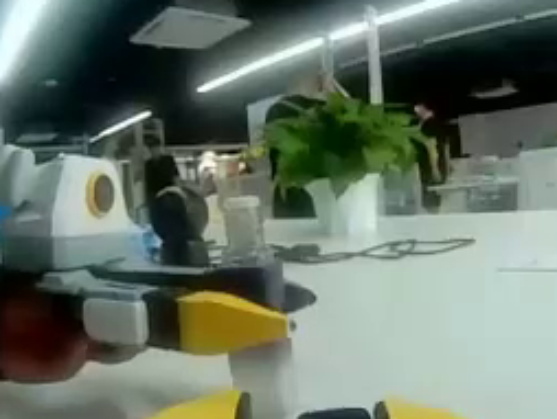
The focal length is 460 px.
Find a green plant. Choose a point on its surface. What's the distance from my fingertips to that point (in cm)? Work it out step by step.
Where the fingertips would meet: at (369, 363), depth ≈ 12.8 cm
Green plant: at (345, 139), depth ≈ 96.5 cm
Forward = object depth − fingertip depth = 96.5 − 12.8 = 83.7 cm
Right of the fingertips ≈ 2.0 cm
Down from the fingertips ≈ -12.9 cm
Total distance = √(forward² + right² + down²) = √(83.7² + 2.0² + (-12.9)²) = 84.7 cm
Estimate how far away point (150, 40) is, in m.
4.27
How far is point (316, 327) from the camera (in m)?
0.39
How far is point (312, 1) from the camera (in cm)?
423.3
